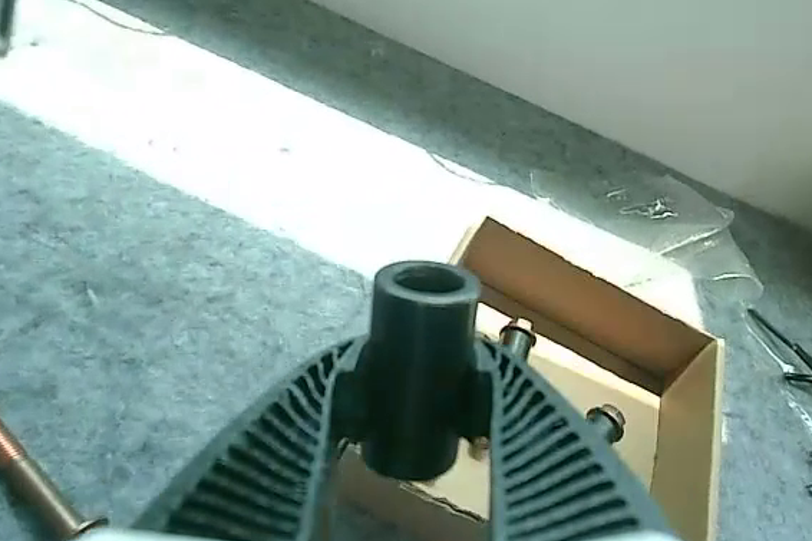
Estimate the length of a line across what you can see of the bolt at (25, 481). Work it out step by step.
Real size ≈ 1.3 cm
Edge pixels: (13, 494), (39, 468)
Apparent size = sqrt((39 - 13)^2 + (494 - 468)^2) = 37 px
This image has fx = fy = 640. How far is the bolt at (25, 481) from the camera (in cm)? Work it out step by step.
Distance = focal length * real size / apparent size = 640 * 1.3 / 37 = 22.5 cm
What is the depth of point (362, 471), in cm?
24.8
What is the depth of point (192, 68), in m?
0.419
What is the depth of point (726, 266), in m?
0.413
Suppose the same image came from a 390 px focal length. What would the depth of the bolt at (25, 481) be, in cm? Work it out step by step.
Distance = focal length * real size / apparent size = 390 * 1.3 / 37 = 13.7 cm
